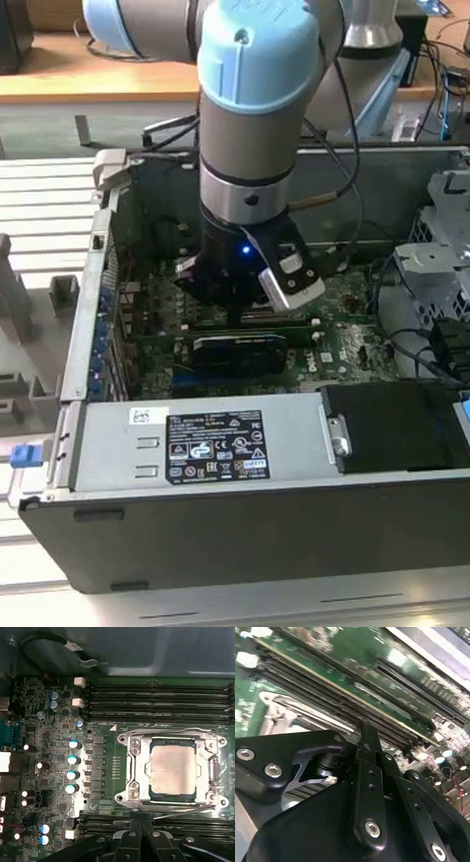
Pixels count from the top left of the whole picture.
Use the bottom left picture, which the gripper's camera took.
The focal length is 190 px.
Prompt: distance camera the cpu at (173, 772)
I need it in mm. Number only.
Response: 171

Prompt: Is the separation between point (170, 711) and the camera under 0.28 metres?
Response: Yes

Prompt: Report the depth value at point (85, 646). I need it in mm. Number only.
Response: 160

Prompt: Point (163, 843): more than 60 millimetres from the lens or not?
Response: Yes

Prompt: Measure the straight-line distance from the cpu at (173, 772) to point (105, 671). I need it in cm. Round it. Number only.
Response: 12

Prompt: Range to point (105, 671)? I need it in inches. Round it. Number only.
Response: 8

